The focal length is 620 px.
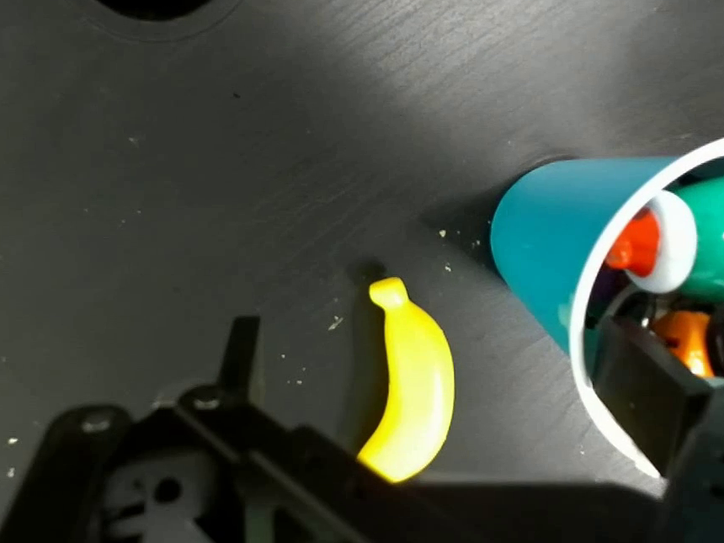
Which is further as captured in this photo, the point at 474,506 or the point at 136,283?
the point at 136,283

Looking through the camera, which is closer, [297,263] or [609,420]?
[609,420]

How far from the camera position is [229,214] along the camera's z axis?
0.265 m

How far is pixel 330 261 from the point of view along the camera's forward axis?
27.7cm

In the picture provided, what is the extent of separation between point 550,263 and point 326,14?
0.133 m

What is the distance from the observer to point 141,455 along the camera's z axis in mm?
106

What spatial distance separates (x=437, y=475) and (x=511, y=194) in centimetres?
14.6

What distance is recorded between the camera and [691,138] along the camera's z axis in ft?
0.928

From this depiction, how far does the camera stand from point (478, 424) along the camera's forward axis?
0.312m

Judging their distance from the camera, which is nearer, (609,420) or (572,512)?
(572,512)

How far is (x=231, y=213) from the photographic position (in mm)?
265

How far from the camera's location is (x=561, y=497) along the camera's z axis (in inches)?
3.77

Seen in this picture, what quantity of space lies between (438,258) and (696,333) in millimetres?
124

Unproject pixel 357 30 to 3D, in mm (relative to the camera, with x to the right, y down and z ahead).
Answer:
(-2, -98, 252)

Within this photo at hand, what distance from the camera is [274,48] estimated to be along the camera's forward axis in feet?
0.817

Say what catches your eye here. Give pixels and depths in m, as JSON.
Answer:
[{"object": "tabletop", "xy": [62, 218], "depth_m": 0.256}]

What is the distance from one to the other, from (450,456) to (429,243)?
0.112 m

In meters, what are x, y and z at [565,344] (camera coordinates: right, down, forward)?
(0.062, 0.023, 0.196)
